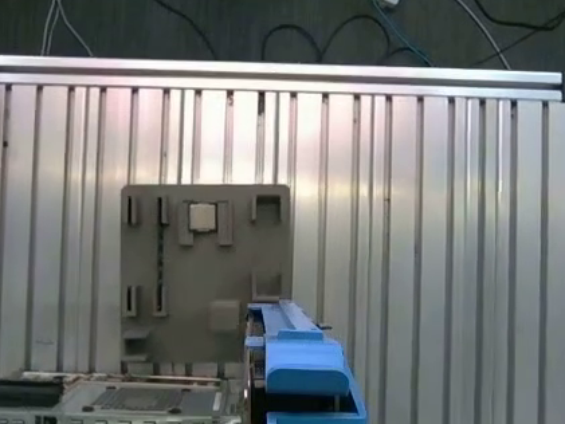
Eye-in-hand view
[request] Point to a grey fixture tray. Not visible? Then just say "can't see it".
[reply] [206, 266]
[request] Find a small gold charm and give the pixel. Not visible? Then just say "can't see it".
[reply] can't see it
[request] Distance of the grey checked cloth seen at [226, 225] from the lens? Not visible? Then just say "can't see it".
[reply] can't see it
